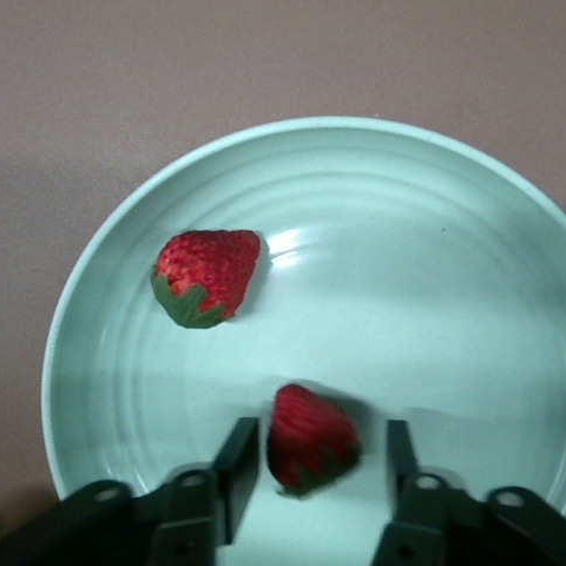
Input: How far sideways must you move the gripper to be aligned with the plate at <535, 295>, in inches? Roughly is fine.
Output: right 3
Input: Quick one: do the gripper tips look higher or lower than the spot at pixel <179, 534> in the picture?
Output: higher
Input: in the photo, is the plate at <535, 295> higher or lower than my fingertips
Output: higher
